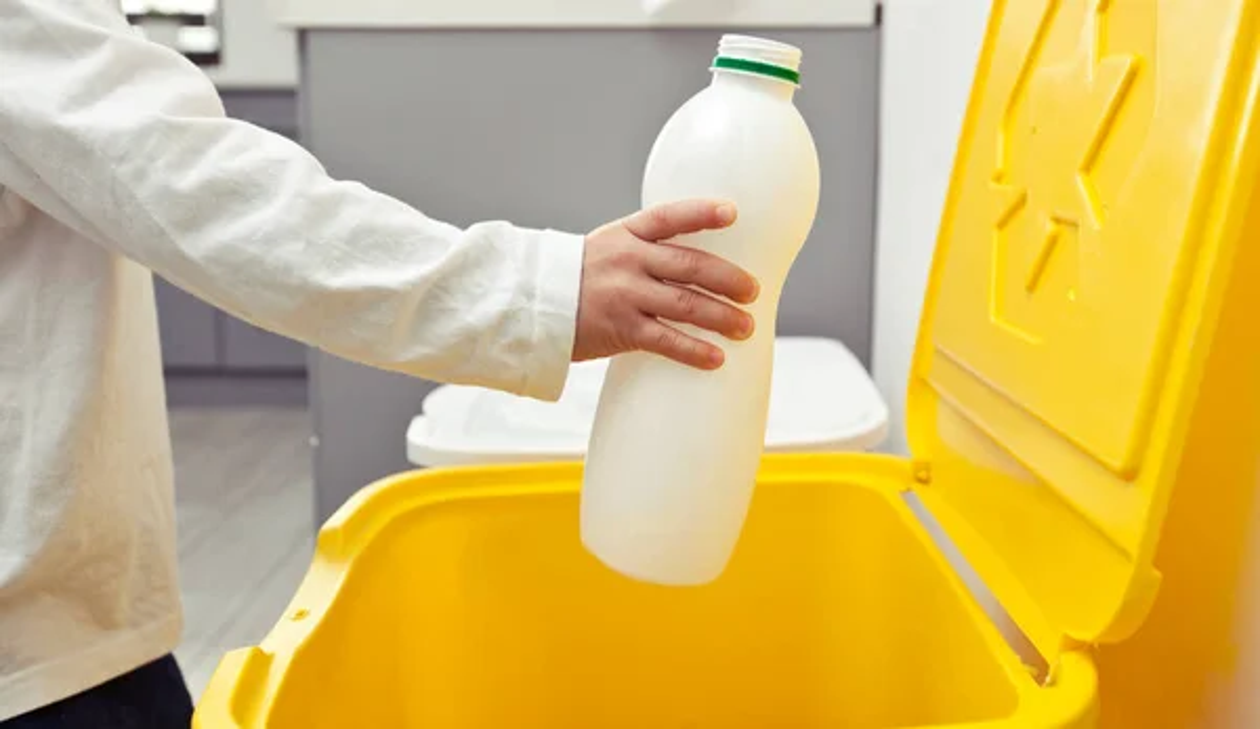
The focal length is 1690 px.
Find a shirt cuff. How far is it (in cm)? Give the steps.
Position in the image: (553, 314)
Opposite edges: (544, 400), (563, 234)
Size in pixels = sqrt((563 - 544)^2 + (400 - 234)^2) = 167 px
Physical size: about 7.8 cm
Depth = focal length * physical size / size in pixels = 1690 * 7.8 / 167 = 78.9 cm
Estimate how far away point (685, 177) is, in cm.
77.8
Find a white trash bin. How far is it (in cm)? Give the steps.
Position in the image: (563, 425)
Opposite edges: (408, 433), (878, 396)
Size in pixels = sqrt((878 - 408)^2 + (433 - 396)^2) = 471 px
Physical size: about 32.1 cm
Depth = focal length * physical size / size in pixels = 1690 * 32.1 / 471 = 115.2 cm
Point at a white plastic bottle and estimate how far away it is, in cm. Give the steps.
Position in the image: (683, 410)
Opposite edges: (649, 578), (767, 40)
Size in pixels = sqrt((767 - 649)^2 + (578 - 40)^2) = 551 px
Physical size: about 25.8 cm
Depth = focal length * physical size / size in pixels = 1690 * 25.8 / 551 = 79.1 cm
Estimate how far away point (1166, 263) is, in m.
0.711
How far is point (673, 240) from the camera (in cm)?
78.0
